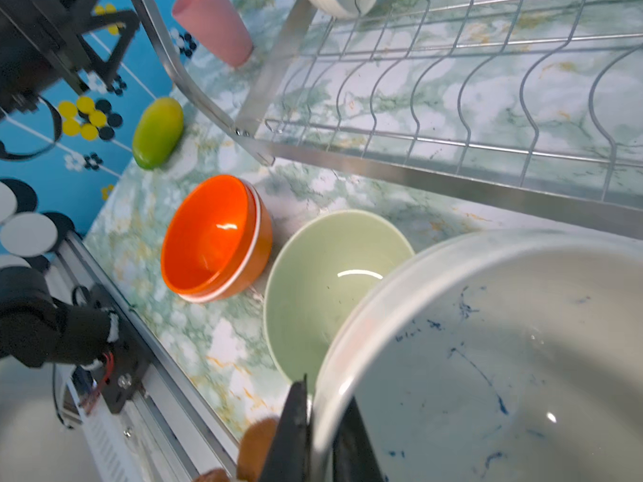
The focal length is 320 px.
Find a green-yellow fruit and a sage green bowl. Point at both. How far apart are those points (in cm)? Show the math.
Green-yellow fruit: pixel (158, 132), depth ≈ 50.0 cm
Sage green bowl: pixel (322, 285), depth ≈ 26.3 cm
Difference in the image plane ≈ 30.6 cm
Depth difference = 50.0 - 26.3 = 23.7 cm
Distance = sqrt(difference in the image plane^2 + depth difference^2) = sqrt(30.6^2 + 23.7^2) = 38.7 cm
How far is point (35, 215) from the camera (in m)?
0.60
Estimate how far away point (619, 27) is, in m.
0.23
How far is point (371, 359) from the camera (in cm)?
6.7
